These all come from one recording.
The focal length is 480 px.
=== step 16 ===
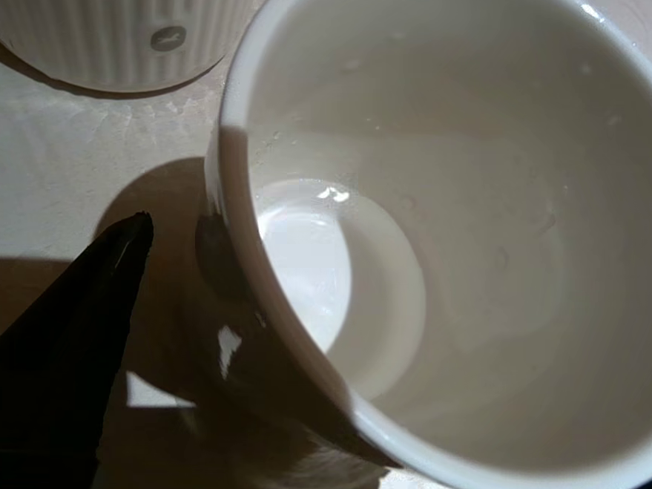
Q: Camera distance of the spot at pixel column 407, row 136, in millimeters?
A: 142 mm
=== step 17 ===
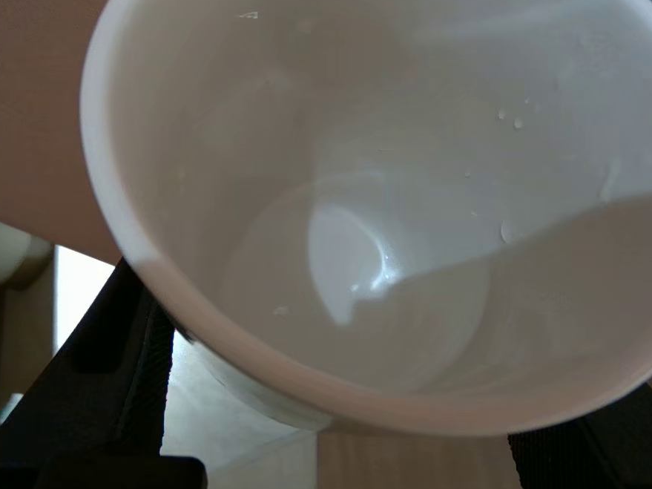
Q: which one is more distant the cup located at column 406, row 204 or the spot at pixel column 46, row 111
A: the spot at pixel column 46, row 111
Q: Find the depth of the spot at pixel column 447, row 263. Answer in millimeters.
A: 132 mm
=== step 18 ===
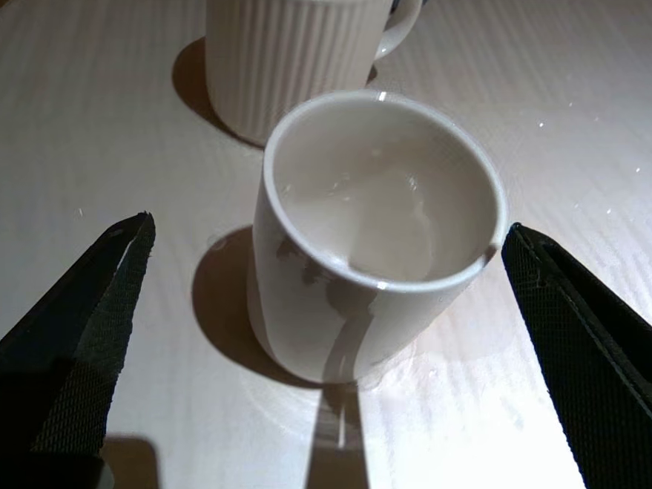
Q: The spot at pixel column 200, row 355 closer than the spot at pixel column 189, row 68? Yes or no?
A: yes
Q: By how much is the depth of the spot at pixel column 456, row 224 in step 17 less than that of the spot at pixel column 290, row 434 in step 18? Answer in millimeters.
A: 77 mm
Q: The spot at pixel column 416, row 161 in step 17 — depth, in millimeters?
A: 133 mm
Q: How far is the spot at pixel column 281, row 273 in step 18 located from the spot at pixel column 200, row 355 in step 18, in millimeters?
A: 89 mm
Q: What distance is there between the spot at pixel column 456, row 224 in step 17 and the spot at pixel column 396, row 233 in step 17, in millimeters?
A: 21 mm
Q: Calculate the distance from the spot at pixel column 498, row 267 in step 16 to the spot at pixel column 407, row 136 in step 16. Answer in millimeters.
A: 45 mm
